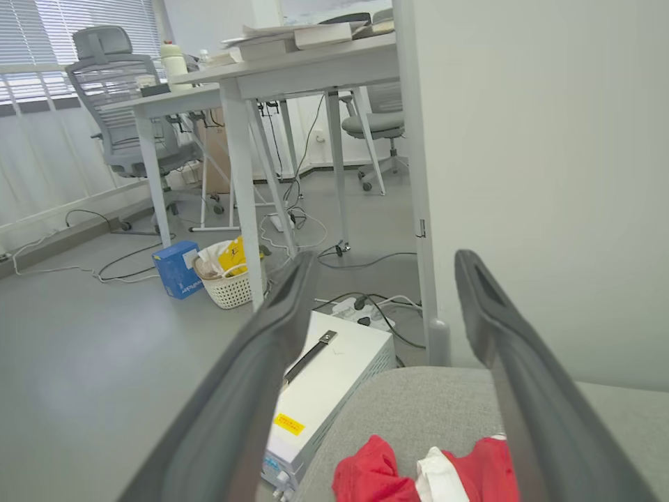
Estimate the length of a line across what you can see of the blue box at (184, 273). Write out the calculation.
Physical size ≈ 21.7 cm
Opposite edges: (172, 245), (192, 292)
Size in the image = sqrt((192 - 172)^2 + (292 - 245)^2) = 51 px
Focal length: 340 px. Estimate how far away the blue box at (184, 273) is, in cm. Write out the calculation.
Distance from the camera = focal length * physical size / size in the image = 340 * 21.7 / 51 = 144.7 cm
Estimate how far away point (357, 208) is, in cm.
221.2
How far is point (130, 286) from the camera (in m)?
1.64
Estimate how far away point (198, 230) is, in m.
2.20
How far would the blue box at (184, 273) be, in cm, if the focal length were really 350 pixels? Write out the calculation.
Distance from the camera = focal length * physical size / size in the image = 350 * 21.7 / 51 = 148.9 cm
